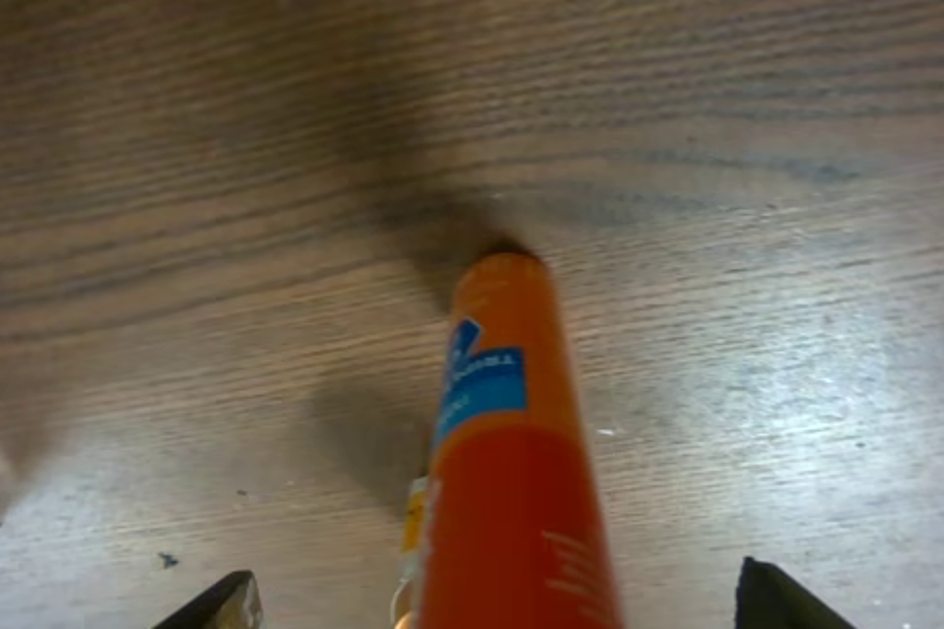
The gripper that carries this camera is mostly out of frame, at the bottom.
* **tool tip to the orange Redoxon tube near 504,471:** 0.02 m
